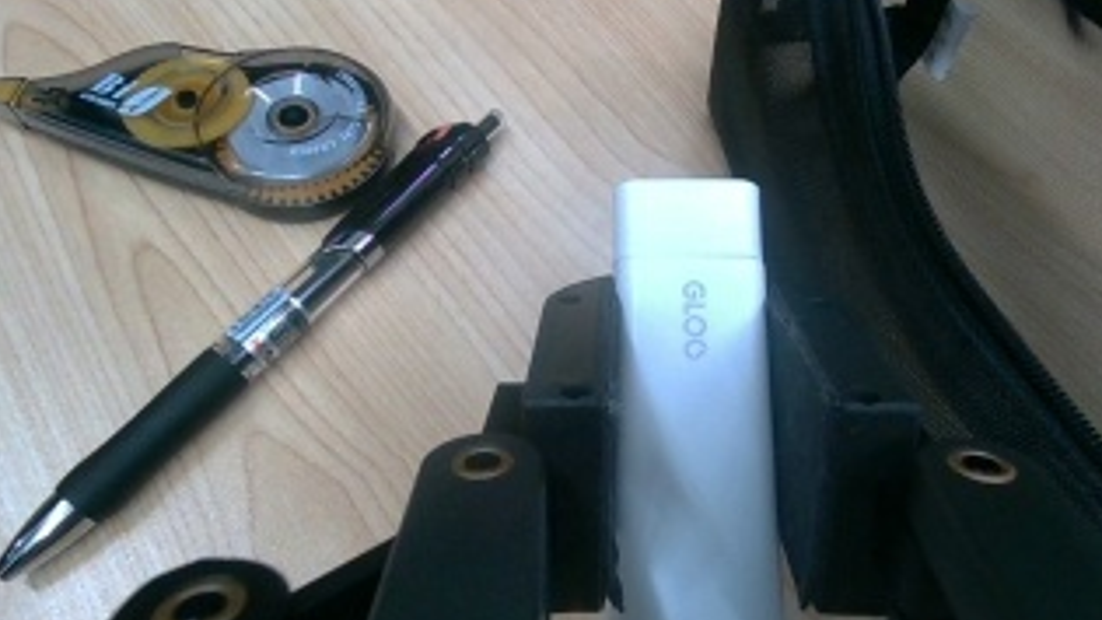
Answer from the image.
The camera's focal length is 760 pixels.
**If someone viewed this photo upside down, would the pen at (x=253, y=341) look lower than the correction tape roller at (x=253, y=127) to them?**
No

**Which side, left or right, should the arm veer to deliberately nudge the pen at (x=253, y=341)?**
Left

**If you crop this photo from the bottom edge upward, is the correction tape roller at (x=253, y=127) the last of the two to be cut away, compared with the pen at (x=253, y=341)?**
Yes

